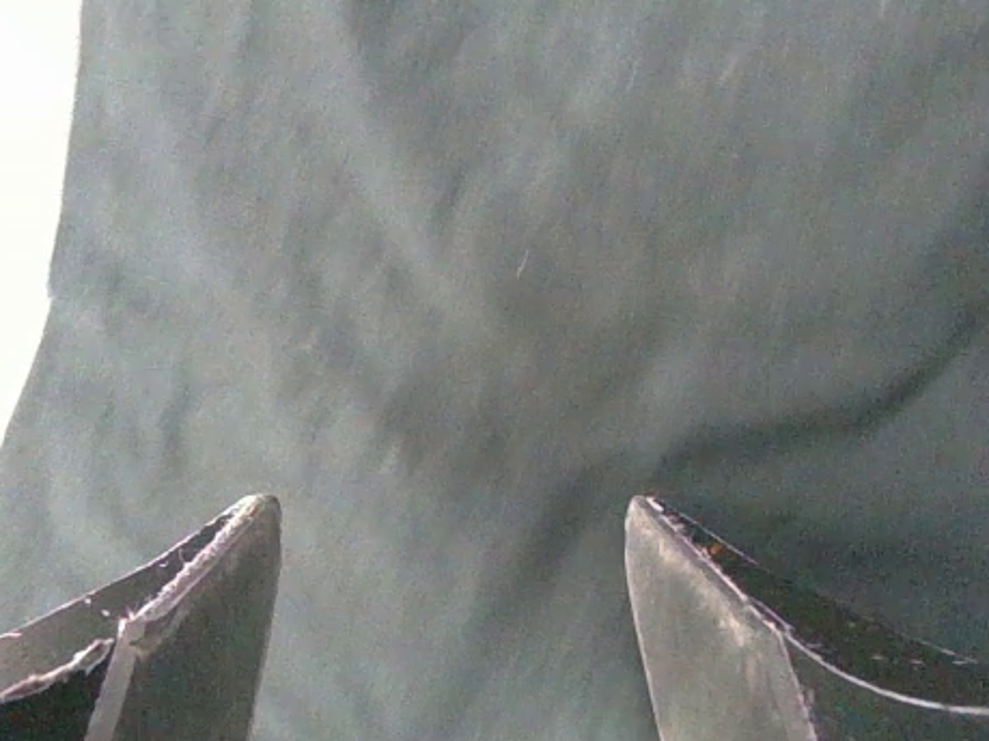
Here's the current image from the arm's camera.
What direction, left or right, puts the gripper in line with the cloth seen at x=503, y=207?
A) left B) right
B)
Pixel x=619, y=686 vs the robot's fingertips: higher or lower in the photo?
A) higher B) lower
B)
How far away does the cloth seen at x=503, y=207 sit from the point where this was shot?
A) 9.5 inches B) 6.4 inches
B)
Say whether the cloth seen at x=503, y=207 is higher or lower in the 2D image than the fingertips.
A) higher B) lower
A)
